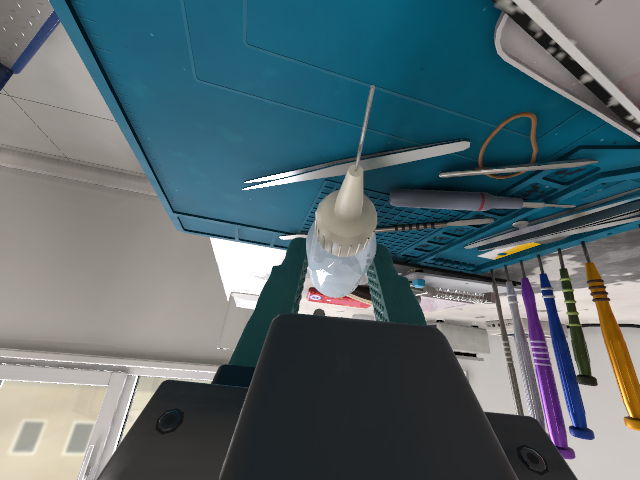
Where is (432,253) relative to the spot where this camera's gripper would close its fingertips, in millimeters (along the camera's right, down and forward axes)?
(90, 4, 77)

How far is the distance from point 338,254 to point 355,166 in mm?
45

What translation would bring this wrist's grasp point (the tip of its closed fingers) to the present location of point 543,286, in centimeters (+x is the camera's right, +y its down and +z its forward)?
(16.2, 2.8, 4.4)

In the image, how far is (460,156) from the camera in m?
0.132

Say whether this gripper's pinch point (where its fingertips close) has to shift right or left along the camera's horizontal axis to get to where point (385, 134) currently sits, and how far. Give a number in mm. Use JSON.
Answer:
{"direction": "right", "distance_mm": 18}

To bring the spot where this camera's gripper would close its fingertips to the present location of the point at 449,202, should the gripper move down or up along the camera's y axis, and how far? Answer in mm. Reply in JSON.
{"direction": "up", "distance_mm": 29}

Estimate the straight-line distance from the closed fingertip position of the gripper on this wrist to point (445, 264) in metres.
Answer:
0.147

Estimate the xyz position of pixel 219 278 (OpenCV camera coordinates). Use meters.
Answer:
(-0.557, 0.213, 1.516)

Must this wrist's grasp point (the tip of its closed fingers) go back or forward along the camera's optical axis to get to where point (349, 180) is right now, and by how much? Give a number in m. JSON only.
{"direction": "back", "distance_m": 0.085}

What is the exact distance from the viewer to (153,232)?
1.508 metres

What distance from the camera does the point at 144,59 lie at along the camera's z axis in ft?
0.330

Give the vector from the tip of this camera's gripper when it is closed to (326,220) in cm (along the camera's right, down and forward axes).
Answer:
(-0.9, -1.5, -6.4)

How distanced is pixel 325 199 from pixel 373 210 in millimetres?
19

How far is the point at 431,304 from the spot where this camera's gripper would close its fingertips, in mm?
367

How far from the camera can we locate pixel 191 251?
1526 mm

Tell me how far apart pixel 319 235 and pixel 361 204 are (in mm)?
26

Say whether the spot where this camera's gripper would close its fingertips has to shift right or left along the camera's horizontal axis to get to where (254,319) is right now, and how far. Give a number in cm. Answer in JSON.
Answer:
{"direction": "left", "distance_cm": 3.4}

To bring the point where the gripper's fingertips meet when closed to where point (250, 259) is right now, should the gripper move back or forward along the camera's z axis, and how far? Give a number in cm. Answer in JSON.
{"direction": "forward", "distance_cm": 16.2}

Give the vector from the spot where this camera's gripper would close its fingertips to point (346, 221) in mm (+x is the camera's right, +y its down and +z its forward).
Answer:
(-1, -15, -66)

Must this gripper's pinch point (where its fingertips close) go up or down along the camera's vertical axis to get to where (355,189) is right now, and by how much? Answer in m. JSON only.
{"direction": "up", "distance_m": 0.024}
